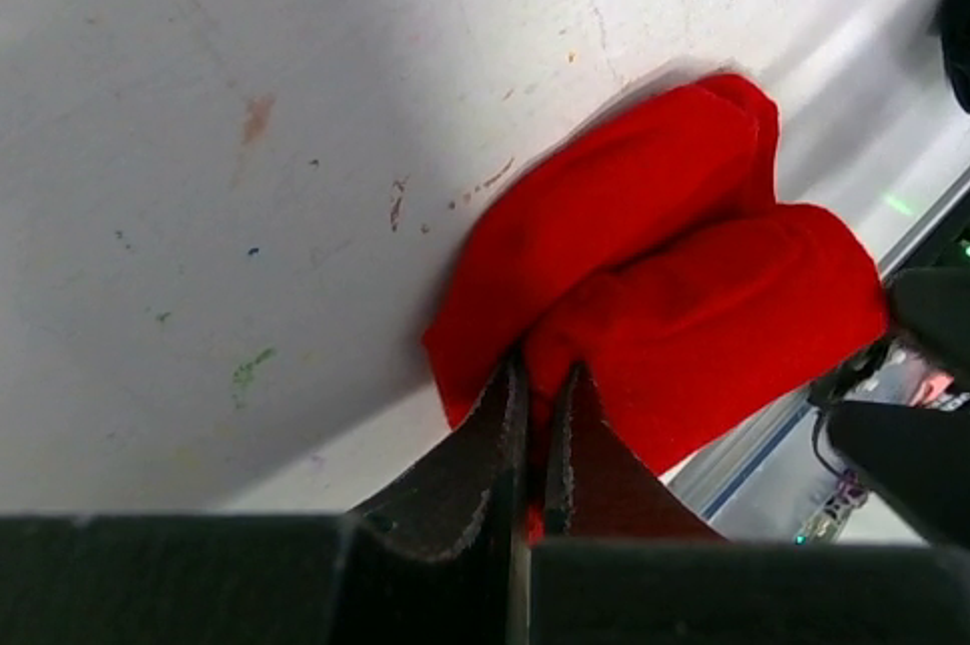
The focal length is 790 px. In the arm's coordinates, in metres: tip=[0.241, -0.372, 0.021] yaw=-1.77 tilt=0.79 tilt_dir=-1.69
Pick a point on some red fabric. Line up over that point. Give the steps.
Red fabric: pixel (646, 259)
Going straight down, the gripper lands at: (505, 340)
Error right in the picture ≈ 0.025 m
Error up in the picture ≈ 0.014 m
Picture right, in the arm's axes = (cos(yaw), sin(yaw)) = (cos(-1.77), sin(-1.77)) = (-0.198, -0.980)
Picture up, in the arm's axes = (-sin(yaw), cos(yaw)) = (0.980, -0.198)
Move = error right × picture right + error up × picture up = 0.025 × (-0.198, -0.980) + 0.014 × (0.980, -0.198) = (0.009, -0.027) m
Target = tip + move = (0.241, -0.372) + (0.009, -0.027) = (0.250, -0.399) m
Length of the move = √(0.009² + (-0.027)²) = 0.028 m
Already lined up (within 0.02 m)? 0.028 ≥ 0.02, so no
